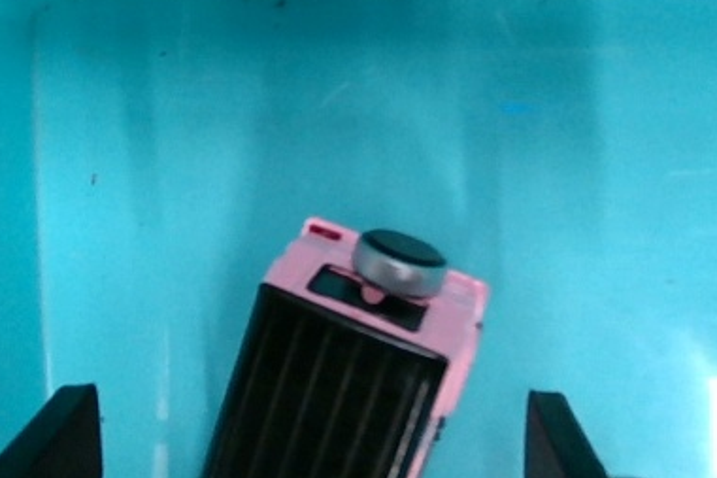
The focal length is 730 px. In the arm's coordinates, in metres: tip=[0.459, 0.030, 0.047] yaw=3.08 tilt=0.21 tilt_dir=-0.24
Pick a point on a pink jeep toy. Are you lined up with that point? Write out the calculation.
Pink jeep toy: at (334, 431)
Where the gripper would land: (318, 407)
Error right in the image ≈ 0.004 m
Error up in the image ≈ -0.005 m
Image right, in the arm's axes = (cos(yaw), sin(yaw)) = (cos(3.08), sin(3.08)) = (-0.998, 0.062)
Image up, in the arm's axes = (-sin(yaw), cos(yaw)) = (-0.062, -0.998)
Move = error right × image right + error up × image up = 0.004 × (-0.998, 0.062) + (-0.005) × (-0.062, -0.998) = (-0.004, 0.005) m
Target = tip + move = (0.459, 0.030) + (-0.004, 0.005) = (0.455, 0.035) m
Length of the move = √((-0.004)² + 0.005²) = 0.006 m
Lined up (within 0.02 m)? 0.006 < 0.02, so yes
